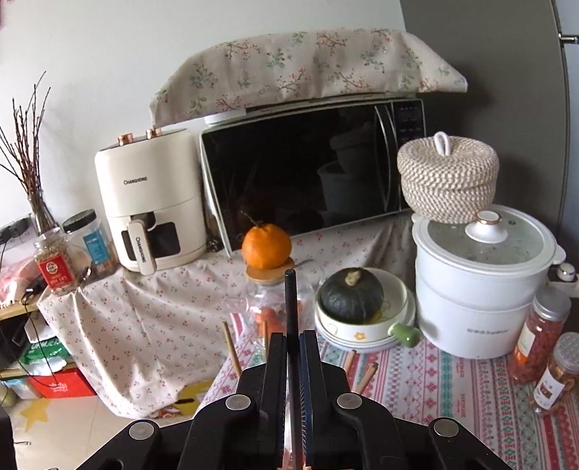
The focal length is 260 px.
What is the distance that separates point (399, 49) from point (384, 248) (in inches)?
18.25

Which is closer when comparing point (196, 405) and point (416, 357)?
point (416, 357)

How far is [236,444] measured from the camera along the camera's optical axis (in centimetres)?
5.7

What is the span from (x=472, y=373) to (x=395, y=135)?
46.7cm

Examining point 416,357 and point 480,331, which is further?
point 416,357

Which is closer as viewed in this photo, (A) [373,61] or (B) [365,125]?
(A) [373,61]

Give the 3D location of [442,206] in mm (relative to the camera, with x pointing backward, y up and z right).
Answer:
(-419, 46, 228)

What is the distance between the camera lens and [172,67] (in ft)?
2.416

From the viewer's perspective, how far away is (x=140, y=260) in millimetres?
574

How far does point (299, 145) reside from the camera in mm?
563

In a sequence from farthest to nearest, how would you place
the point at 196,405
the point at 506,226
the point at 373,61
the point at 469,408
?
1. the point at 196,405
2. the point at 373,61
3. the point at 506,226
4. the point at 469,408

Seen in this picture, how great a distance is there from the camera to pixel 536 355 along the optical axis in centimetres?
29.5

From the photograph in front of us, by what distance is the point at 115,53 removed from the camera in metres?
0.676

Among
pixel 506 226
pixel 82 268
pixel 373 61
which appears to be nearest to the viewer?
pixel 506 226

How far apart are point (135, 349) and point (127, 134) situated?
523 mm

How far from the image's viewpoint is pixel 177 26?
0.692 meters

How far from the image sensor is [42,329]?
26.22 inches

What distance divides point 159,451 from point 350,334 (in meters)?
0.424

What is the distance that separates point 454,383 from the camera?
37.2 centimetres

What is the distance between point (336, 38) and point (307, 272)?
0.442 metres

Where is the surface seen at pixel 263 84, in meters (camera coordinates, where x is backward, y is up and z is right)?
(-0.483, 0.259, -0.045)

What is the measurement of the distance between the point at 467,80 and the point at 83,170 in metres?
1.102

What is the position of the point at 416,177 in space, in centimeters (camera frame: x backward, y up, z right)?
(-42.2, 8.7, 18.6)
